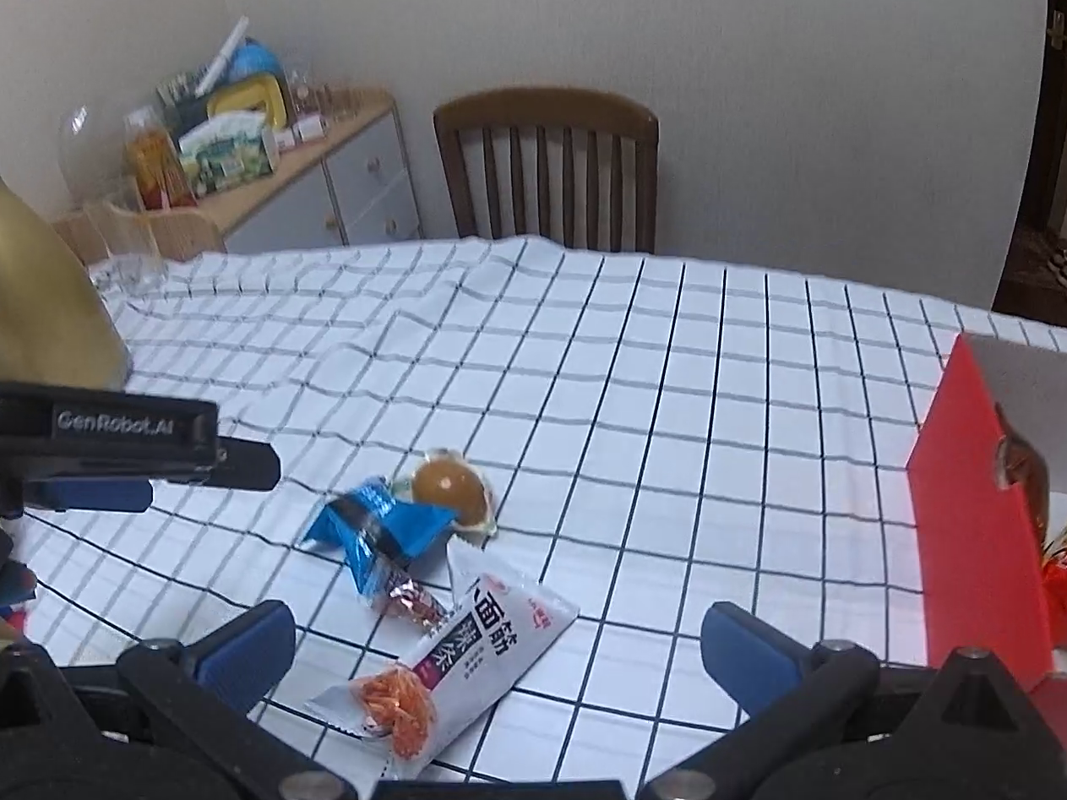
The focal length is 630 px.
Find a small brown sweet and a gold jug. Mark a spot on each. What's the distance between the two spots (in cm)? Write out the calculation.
Small brown sweet: at (445, 481), depth ≈ 34.6 cm
Gold jug: at (37, 318), depth ≈ 43.2 cm
Difference across the image ≈ 40.1 cm
Depth difference = 43.2 - 34.6 = 8.6 cm
Distance = sqrt(difference across the image^2 + depth difference^2) = sqrt(40.1^2 + 8.6^2) = 41.0 cm
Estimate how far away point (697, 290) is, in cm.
50.3
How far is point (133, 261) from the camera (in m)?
0.66
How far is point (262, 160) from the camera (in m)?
0.82
